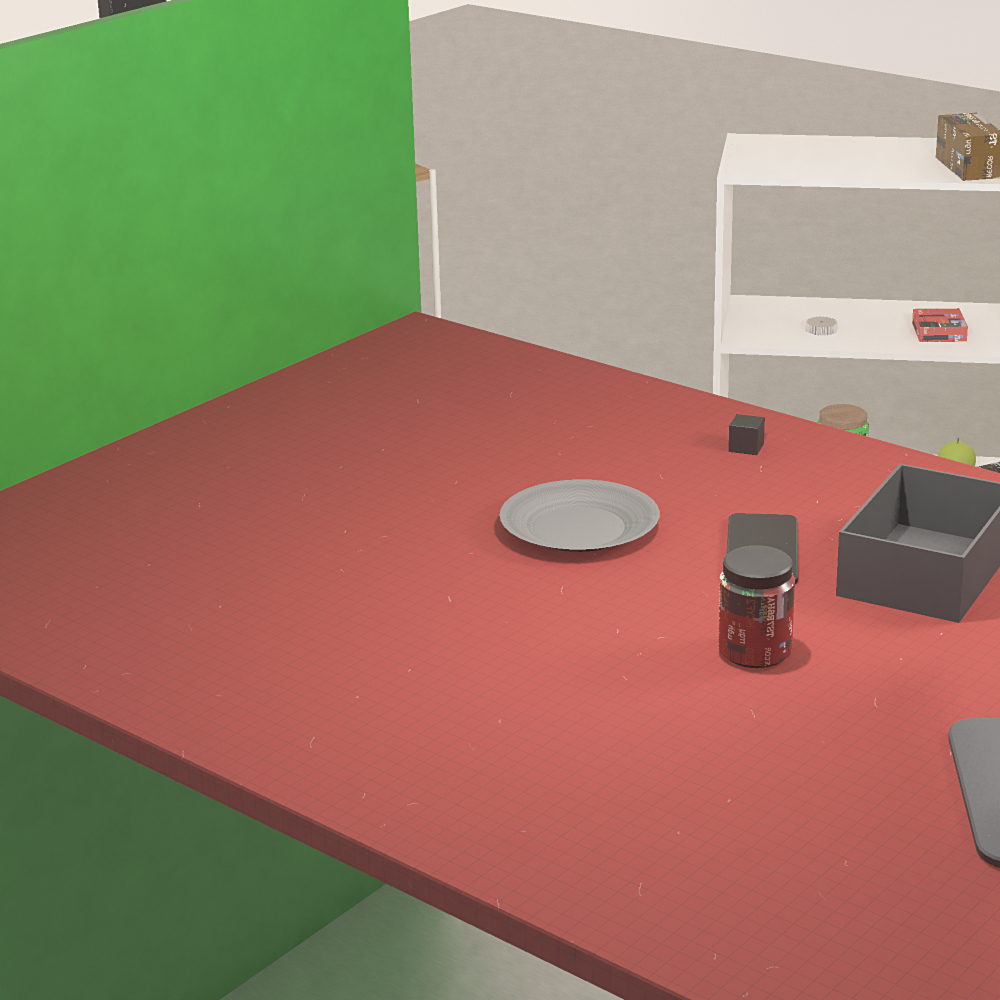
(1) How far are the jar at (x=756, y=606) and the plate at (x=579, y=514) from each other (feet)? Reply in plain English.
Solution: roughly 1.2 feet
(2) How far does the camera sit from the plate at (x=579, y=514) (feet)? Reply in plain English.
Solution: Roughly 7.6 feet.
(3) I want the depth gap: how far behind the surface at (x=949, y=557) is the cube at (x=746, y=434) (feet)? Reply in plain English.
Solution: 1.2 feet behind.
(4) Find the real distance, not the image one, between the cube at (x=746, y=434) and the bin at (x=924, y=523). Answer in feet. Reply in plain English.
Solution: It comes to 0.9 feet.
(5) From the camera's point of view, is the surface at (x=100, y=31) more than 20 feet away? Reply YES or NO.
Solution: NO
(6) From this vantage point, how far off is the bin at (x=924, y=523) (feet)? Reply in plain English.
Solution: The depth is 7.5 feet.
